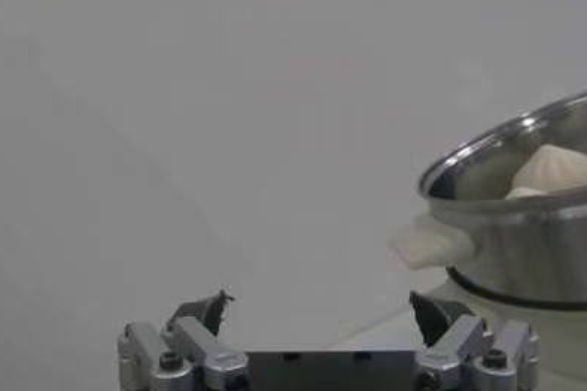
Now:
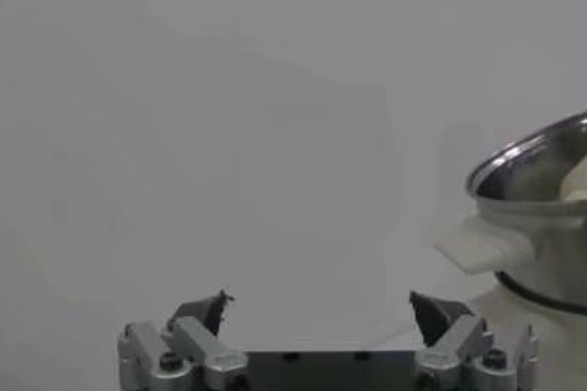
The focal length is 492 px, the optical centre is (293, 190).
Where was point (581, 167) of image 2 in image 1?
[530, 165]
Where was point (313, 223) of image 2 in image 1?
[284, 220]
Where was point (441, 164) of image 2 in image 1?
[408, 162]
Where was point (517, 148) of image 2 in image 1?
[469, 148]
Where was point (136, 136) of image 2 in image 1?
[108, 138]
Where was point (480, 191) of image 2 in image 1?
[431, 191]
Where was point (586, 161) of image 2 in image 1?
[534, 159]
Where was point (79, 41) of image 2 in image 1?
[49, 45]
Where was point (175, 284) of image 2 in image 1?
[149, 283]
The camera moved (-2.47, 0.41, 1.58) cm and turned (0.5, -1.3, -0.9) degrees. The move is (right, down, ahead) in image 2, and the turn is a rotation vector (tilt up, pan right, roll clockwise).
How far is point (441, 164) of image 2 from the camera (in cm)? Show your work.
In image 1: (408, 162)
Lens distortion: small
Corrected for the turn = (408, 162) rotated by (-0.5, 1.3, 0.9) degrees = (420, 168)
Disparity in x = 420 - 441 = -21 px
Pixels from centre = 420 - 293 = 127 px
Depth = (focal length * move right - pixels from centre * move ahead) / disparity = (492 * (-2.47) - 127 * 1.58) / (-21) = (-1215.24 - 200.66) / (-21) = -1415.9 / (-21) = 67.4 cm
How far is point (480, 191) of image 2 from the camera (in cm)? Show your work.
In image 1: (431, 191)
Lens distortion: small
Corrected for the turn = (431, 191) rotated by (-0.5, 1.3, 0.9) degrees = (443, 198)
Disparity in x = 443 - 480 = -37 px
Pixels from centre = 443 - 293 = 150 px
Depth = (focal length * move right - pixels from centre * move ahead) / disparity = (492 * (-2.47) - 150 * 1.58) / (-37) = (-1215.24 - 237) / (-37) = -1452.24 / (-37) = 39.2 cm
